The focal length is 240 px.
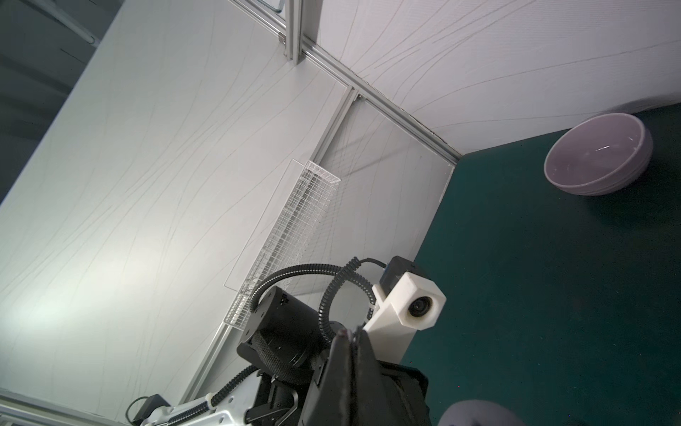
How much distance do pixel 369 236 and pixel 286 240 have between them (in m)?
0.239

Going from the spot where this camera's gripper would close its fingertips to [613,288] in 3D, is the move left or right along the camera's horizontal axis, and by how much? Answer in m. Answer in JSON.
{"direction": "right", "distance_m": 0.336}

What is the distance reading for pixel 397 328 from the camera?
0.168 metres

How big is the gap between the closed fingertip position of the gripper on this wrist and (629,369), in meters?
0.368

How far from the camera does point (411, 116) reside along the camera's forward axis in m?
0.705

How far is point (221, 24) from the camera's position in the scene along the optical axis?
585 mm

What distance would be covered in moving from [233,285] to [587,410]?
674 millimetres

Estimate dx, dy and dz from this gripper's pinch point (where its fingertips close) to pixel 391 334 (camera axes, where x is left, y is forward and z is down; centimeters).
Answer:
(-3.0, 7.4, 3.3)

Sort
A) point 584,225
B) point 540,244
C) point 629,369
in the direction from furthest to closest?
point 540,244
point 584,225
point 629,369

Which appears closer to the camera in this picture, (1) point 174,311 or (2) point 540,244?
(2) point 540,244

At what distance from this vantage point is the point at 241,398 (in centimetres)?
25.9

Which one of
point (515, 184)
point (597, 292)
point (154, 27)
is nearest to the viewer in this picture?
point (597, 292)

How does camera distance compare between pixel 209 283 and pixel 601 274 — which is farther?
pixel 209 283

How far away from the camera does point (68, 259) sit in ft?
1.775

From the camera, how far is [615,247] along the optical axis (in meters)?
0.321

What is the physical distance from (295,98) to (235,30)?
0.203 metres

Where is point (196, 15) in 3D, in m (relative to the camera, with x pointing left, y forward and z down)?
(0.366, 0.572, -0.431)

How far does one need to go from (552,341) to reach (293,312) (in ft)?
1.183

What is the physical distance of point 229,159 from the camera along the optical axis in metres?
0.605

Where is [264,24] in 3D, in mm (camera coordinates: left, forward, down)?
(214, 605, -433)

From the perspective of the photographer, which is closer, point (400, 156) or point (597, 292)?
point (597, 292)

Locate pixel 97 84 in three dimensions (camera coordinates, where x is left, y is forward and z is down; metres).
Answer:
(0.569, 0.538, -0.259)

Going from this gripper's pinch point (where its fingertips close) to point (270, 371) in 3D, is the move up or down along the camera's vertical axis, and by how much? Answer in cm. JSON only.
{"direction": "down", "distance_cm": 10.9}

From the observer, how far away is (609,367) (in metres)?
0.274

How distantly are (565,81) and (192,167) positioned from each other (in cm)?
77.5

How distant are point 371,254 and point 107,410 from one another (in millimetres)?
743

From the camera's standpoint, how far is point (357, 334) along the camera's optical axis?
0.091 meters
